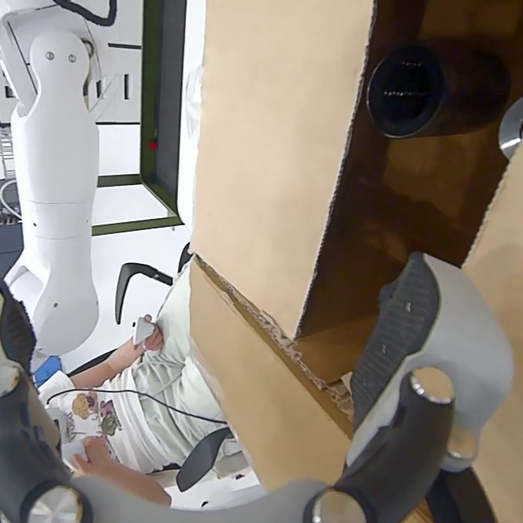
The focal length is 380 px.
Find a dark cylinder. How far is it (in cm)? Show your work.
Location: (434, 91)
Edge pixels: (435, 42), (441, 135)
Apparent span = √((441 − 435)² + (135 − 42)²) = 93 px
Real span ≈ 4.9 cm
Distance from the camera = focal length × real span / apparent span = 380 × 4.9 / 93 = 20.0 cm
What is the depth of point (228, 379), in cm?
28.8
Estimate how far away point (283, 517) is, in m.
0.056
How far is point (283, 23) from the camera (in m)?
0.159
